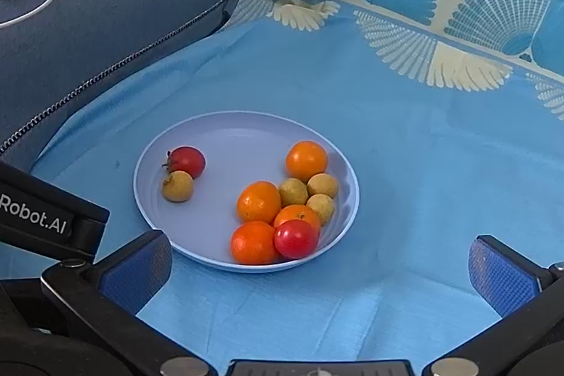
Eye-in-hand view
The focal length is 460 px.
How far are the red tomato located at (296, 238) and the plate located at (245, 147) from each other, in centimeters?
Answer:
Approximately 15.2 centimeters
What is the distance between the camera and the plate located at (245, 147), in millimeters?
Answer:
Approximately 448 millimeters
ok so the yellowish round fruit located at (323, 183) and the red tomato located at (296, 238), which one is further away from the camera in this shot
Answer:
The yellowish round fruit
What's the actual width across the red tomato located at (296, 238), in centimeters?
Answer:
Approximately 3.1 centimeters
